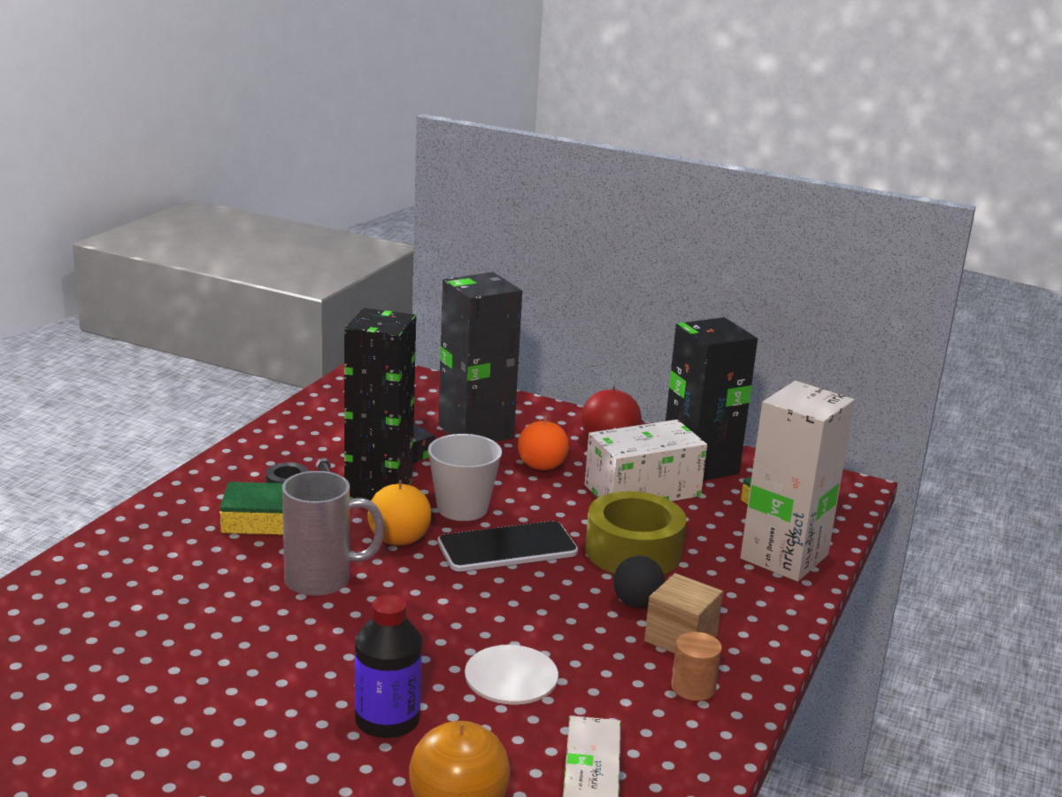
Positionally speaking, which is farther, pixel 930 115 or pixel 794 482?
pixel 930 115

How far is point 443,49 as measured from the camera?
15.323 feet

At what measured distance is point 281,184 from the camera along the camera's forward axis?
4.197 metres

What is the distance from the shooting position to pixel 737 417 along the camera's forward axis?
1.682 metres

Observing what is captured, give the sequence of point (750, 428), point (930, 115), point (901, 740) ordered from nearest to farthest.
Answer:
point (750, 428), point (901, 740), point (930, 115)

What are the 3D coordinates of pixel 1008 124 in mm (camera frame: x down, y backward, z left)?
(-861, -4254, -1501)

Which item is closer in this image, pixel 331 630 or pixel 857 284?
pixel 331 630

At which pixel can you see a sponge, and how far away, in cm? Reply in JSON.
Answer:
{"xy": [252, 508], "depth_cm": 150.5}

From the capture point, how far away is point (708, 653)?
127.8 centimetres

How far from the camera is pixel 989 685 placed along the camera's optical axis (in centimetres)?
236.6

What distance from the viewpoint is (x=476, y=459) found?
1.610m

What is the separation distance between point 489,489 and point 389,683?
0.415 metres

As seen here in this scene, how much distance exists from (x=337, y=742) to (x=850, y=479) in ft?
2.645

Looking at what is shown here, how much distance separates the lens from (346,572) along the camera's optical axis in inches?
56.37

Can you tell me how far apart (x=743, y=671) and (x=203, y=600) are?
0.555 meters

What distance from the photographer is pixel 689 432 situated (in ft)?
5.438

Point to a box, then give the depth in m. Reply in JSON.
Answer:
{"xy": [713, 389], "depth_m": 1.646}

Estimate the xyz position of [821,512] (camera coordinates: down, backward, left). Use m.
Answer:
(0.125, -1.490, -0.320)

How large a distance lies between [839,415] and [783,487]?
9.8 centimetres
